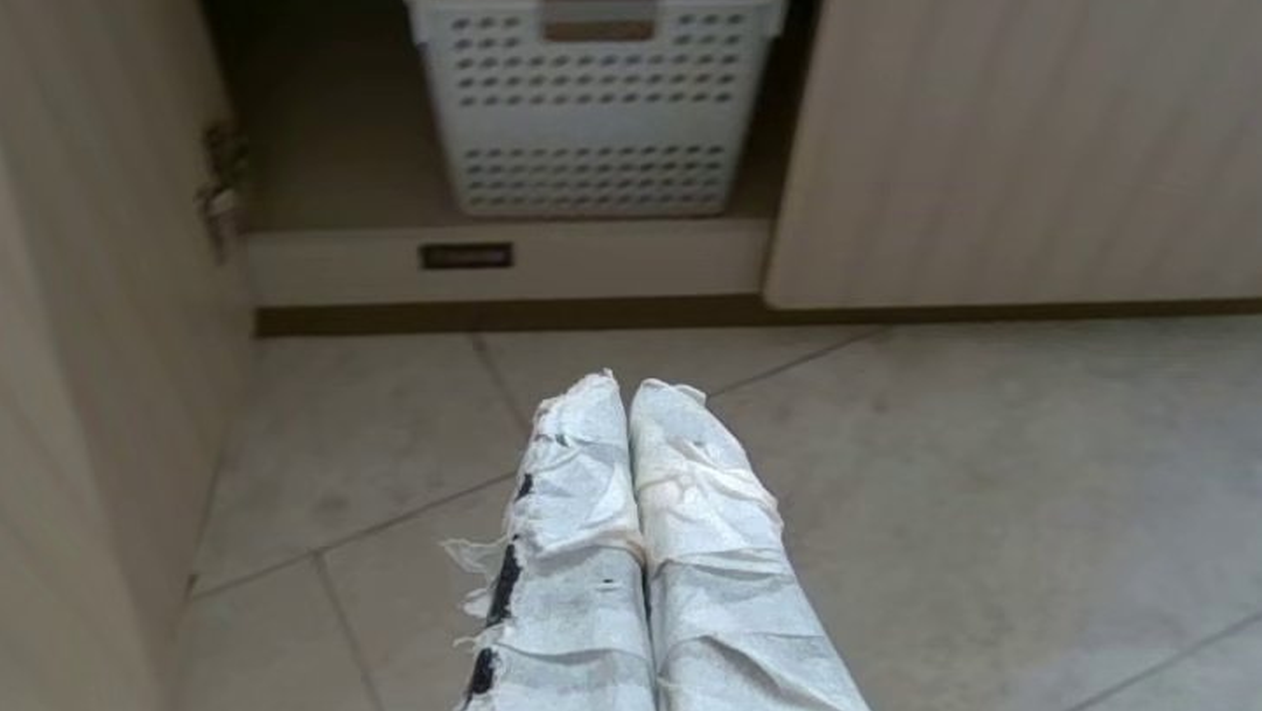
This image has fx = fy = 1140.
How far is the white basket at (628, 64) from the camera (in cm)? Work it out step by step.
Real size ~ 23.3 cm
Endpoints: (428, 85), (766, 50)
Size in pixels = sqrt((766 - 428)**2 + (85 - 50)**2) = 340 px
Depth = focal length * real size / size in pixels = 1140 * 23.3 / 340 = 78.1 cm
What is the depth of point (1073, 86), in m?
0.710
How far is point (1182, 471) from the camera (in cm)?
84.8
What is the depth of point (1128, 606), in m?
0.790
